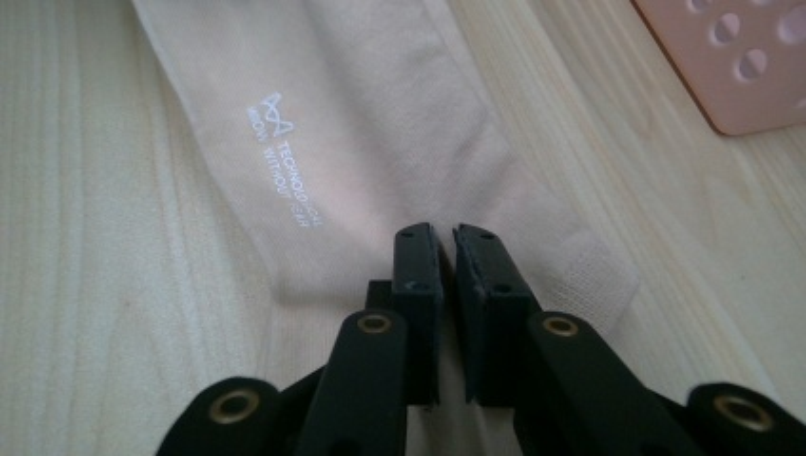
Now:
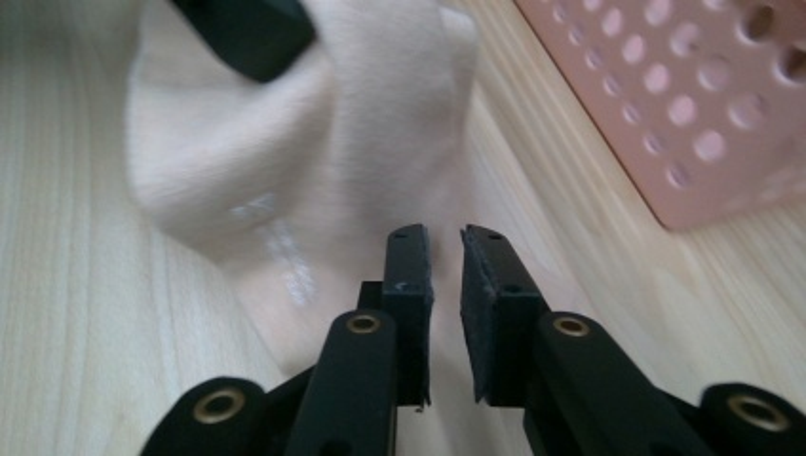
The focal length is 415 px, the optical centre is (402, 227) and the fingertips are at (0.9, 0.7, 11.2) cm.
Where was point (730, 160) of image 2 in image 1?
out of view
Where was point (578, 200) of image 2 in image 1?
[626, 101]
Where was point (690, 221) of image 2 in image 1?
[747, 129]
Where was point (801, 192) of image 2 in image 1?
out of view
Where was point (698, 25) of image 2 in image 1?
out of view
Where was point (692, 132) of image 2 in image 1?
[776, 12]
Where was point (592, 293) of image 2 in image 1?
[639, 198]
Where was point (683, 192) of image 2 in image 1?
[749, 89]
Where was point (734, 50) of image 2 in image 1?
out of view
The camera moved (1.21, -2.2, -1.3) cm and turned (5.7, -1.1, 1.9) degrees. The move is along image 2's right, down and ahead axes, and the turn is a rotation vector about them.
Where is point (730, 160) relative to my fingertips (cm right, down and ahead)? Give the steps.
Same point in image 1: out of view, so can't triangulate
Estimated depth ≈ 12.2 cm
Right of the camera ≈ 9.8 cm
Down from the camera ≈ -2.0 cm
Offset = (right, down, depth) − fingertips = (9.8, -2.0, 12.2) − (0.9, 0.7, 11.2) = (8.9, -2.7, 1.0) cm
Between the fingers? no
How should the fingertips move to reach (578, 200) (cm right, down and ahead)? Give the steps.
Same point in image 1: (626, 101)
Lens distortion: small
With the camera's turn undone = (626, 101) rotated by (-5.7, 1.1, -1.9) degrees = (627, 137)
Shift in y = 137 − 200 = -63 px
Pixels from centre = 137 − 227 = -90 px
Depth = (focal length × move down − pixels from centre × move ahead) ÷ shift = (415 × (-2.2) − (-90) × (-1.3)) ÷ (-63) = (-913 − 117) ÷ (-63) = -1030 ÷ (-63) = 16.3 cm
Right of the camera = (x − centre x) × depth ÷ focal length = (578 − 402) × 16.3 ÷ 415 = 6.9 cm
Down from the camera = (y − centre y) × depth ÷ focal length = (200 − 227) × 16.3 ÷ 415 = -1.1 cm
Offset = (right, down, depth) − fingertips = (6.9, -1.1, 16.3) − (0.9, 0.7, 11.2) = (6.0, -1.8, 5.1) cm
Between the fingers? no
